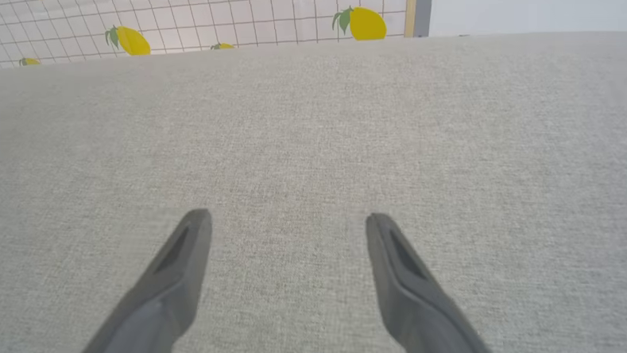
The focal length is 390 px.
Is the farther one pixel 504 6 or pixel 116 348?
pixel 504 6

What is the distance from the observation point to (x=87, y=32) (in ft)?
3.121

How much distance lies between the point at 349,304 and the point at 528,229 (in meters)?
0.099

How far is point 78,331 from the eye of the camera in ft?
0.583

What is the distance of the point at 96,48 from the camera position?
98.1 centimetres

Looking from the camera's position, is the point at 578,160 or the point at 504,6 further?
the point at 504,6

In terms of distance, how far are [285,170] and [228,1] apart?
76.5 centimetres

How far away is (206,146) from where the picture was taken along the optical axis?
0.274 m

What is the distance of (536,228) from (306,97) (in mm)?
188

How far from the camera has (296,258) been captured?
0.653 ft

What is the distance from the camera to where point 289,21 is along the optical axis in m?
0.900

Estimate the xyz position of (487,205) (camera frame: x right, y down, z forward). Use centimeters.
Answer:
(9.3, 1.6, 21.8)

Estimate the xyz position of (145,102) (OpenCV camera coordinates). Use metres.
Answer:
(-0.148, -0.066, 0.337)

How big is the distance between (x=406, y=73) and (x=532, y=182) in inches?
6.00

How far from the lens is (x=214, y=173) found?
252 mm

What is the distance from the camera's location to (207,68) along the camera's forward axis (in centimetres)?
39.2

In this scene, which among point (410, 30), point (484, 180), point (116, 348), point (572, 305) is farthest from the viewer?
point (410, 30)

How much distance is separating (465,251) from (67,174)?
0.259 metres

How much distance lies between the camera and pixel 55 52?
99.5cm

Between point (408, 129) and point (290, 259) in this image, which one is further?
point (408, 129)

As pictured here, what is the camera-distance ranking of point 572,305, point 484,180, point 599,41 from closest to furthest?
point 572,305, point 484,180, point 599,41

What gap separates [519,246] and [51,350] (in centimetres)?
23.0

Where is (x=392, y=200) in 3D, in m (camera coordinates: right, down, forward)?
(0.044, 0.014, 0.224)
